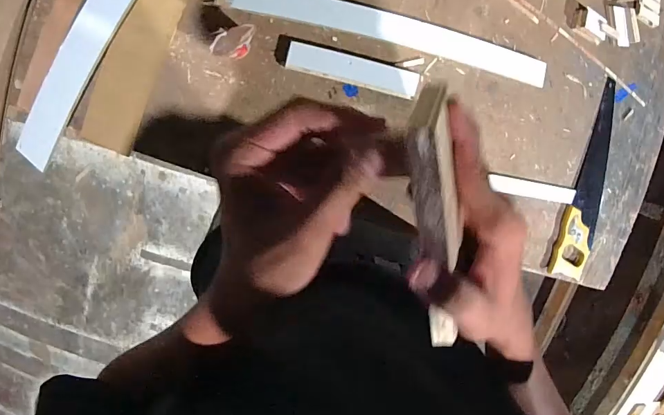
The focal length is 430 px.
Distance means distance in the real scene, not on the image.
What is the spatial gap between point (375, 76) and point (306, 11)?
139 mm

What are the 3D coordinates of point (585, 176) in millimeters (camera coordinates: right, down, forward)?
(484, -49, 714)

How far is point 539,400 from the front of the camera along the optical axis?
325 millimetres

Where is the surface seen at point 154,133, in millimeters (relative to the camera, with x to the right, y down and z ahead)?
(-258, -103, 578)

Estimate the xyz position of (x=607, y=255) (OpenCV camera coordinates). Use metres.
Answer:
(0.591, 0.119, 0.782)

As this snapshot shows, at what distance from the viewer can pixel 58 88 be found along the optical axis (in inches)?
19.75

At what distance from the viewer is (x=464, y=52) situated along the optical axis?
2.043ft

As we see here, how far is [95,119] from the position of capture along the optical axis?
551 mm

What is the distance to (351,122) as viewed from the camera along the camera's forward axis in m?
0.217

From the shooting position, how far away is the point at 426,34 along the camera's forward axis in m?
0.607

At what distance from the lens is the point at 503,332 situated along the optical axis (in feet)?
0.870

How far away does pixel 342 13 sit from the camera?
22.83 inches

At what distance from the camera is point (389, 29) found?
595mm

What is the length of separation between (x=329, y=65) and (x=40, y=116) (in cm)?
43.7

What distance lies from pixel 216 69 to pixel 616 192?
0.788 metres
